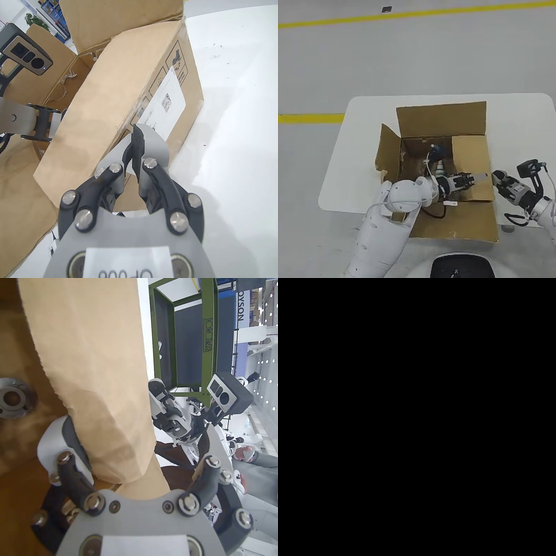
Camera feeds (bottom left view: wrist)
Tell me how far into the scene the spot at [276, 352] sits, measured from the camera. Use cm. Around 429.0 cm.
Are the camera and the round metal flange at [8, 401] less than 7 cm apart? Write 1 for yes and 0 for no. 0
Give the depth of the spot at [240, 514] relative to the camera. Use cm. Around 6.0 cm.
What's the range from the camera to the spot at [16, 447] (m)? Around 0.180 m.
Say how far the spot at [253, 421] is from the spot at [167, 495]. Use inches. Around 277.7 in.
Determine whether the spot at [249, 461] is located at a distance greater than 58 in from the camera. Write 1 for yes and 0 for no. 0
